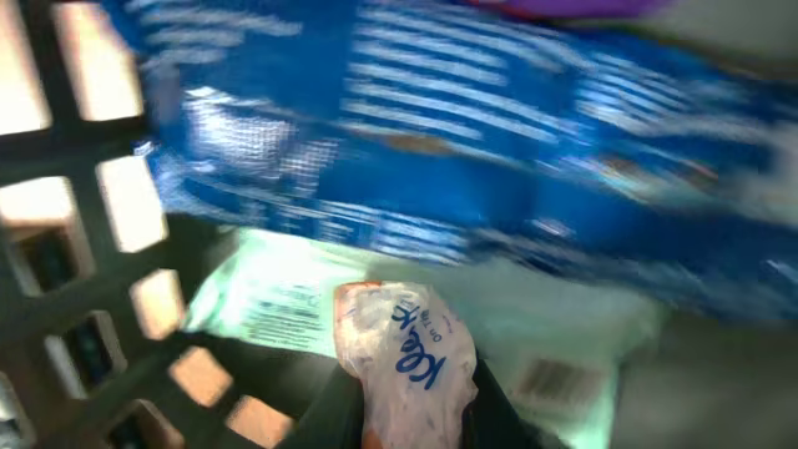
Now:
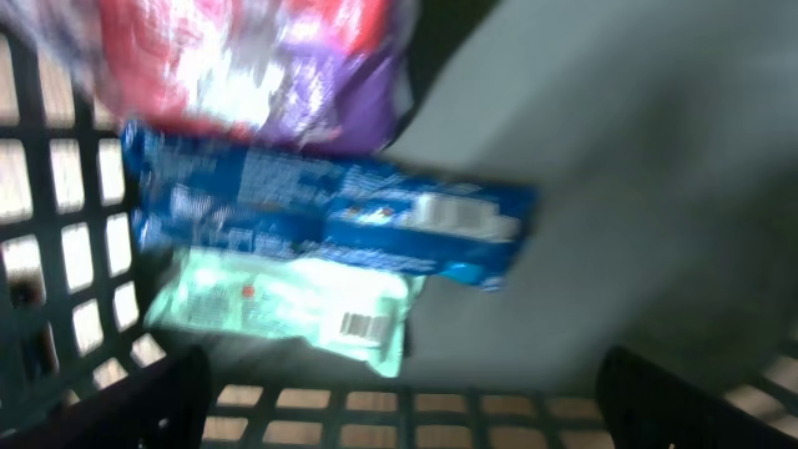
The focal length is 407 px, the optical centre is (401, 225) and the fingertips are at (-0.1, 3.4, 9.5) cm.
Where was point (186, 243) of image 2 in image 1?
[234, 221]
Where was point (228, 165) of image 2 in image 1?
[324, 36]
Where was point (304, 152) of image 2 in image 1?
[504, 13]
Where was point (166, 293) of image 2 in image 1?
[215, 285]
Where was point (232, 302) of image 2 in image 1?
[325, 319]
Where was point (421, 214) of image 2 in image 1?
[792, 183]
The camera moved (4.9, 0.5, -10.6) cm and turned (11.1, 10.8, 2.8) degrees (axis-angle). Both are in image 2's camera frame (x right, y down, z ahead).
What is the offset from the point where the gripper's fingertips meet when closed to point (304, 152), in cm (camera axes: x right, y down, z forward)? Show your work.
In image 1: (504, 13)
Lens distortion: small
With the camera's turn undone = (504, 13) rotated by (-11.1, -10.8, -2.8) degrees = (413, 107)
Parallax in x = 413 − 304 = 109 px
Pixels from centre = 413 − 401 = 12 px
Depth = (focal length × move right − pixels from centre × move ahead) ÷ parallax = (407 × 4.9 − 12 × (-10.6)) ÷ 109 = (1994.3 − (-127.2)) ÷ 109 = 2121.5 ÷ 109 = 19.5 cm
Right of the camera = (x − centre x) × depth ÷ focal length = (304 − 401) × 19.5 ÷ 407 = -4.6 cm
Down from the camera = (y − centre y) × depth ÷ focal length = (152 − 225) × 19.5 ÷ 407 = -3.5 cm
From the fingertips = (right, down, depth) − fingertips = (-4.6, -3.5, 19.5) − (-0.1, 3.4, 9.5) = (-4.5, -6.9, 10.0) cm
Would closing now pinch that exact spot? no
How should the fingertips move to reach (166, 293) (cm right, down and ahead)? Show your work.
In image 1: (215, 285)
Lens distortion: small
With the camera's turn undone = (215, 285) rotated by (-11.1, -10.8, -2.8) degrees = (104, 395)
Parallax in y = 395 − 293 = 102 px
Pixels from centre = 395 − 225 = 170 px
Depth = (focal length × move down − pixels from centre × move ahead) ÷ parallax = (407 × 0.5 − 170 × (-10.6)) ÷ 102 = (203.5 − (-1802)) ÷ 102 = 2005.5 ÷ 102 = 19.7 cm
Right of the camera ≈ -11.6 cm
Down from the camera ≈ 3.3 cm
From the fingertips = (right, down, depth) − fingertips = (-11.6, 3.3, 19.7) − (-0.1, 3.4, 9.5) = (-11.5, -0.1, 10.2) cm
Would closing now pinch that exact spot? no
